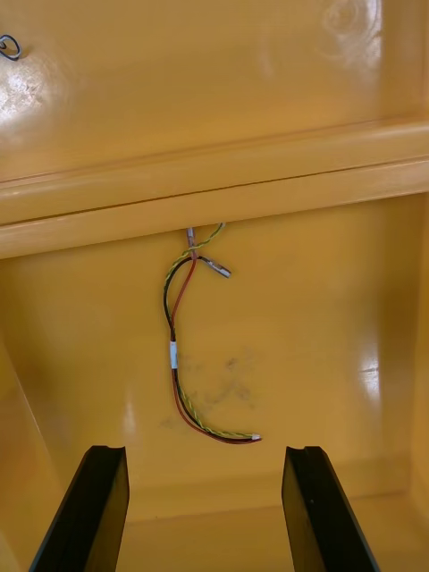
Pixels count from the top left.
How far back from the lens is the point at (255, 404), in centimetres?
27.3 cm
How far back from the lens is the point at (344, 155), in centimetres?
15.1 cm
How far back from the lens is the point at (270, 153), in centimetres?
15.1 cm
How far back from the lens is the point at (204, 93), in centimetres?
19.9 cm
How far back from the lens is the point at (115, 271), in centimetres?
23.5 cm
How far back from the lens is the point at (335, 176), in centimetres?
15.4 cm
